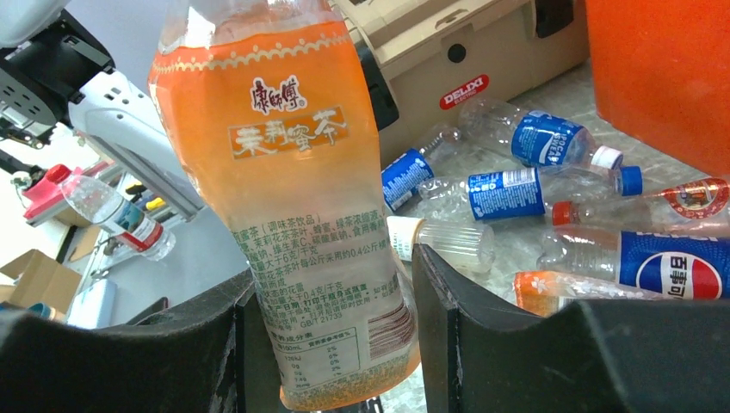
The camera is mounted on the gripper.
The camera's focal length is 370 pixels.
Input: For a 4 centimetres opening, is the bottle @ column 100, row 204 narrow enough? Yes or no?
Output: No.
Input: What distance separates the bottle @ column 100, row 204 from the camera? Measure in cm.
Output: 62.0 centimetres.
